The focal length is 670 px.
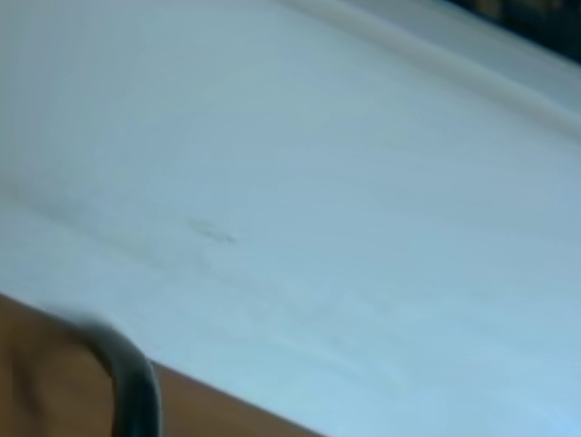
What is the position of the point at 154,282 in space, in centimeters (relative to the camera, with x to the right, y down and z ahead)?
(-12.2, 5.7, 59.0)

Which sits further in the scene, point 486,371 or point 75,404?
point 486,371

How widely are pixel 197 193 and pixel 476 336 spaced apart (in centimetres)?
26.2

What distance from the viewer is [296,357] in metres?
0.626

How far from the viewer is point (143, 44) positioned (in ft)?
1.551

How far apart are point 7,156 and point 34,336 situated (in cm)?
17.9

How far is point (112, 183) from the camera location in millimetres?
537

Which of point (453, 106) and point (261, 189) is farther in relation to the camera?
point (261, 189)

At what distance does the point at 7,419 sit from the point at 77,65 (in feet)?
0.975

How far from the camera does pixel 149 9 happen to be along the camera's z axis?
1.506 feet

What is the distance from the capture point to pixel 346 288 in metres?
0.579

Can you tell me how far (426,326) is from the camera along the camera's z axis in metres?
0.595

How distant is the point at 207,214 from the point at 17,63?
0.622 feet

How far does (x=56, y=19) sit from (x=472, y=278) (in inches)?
14.69

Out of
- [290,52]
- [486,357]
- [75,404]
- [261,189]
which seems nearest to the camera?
[290,52]

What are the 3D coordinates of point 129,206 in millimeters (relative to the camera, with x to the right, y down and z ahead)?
(-134, -11, 548)

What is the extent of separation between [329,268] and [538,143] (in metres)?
0.175

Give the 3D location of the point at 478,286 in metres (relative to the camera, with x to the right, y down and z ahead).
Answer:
(0.144, 0.055, 0.568)

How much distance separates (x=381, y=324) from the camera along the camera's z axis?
59.8 centimetres

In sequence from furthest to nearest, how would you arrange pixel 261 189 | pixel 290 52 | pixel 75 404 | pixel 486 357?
pixel 486 357 → pixel 75 404 → pixel 261 189 → pixel 290 52

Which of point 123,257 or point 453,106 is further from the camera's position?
point 123,257

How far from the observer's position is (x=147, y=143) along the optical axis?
0.516 meters

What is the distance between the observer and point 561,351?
1.962 ft
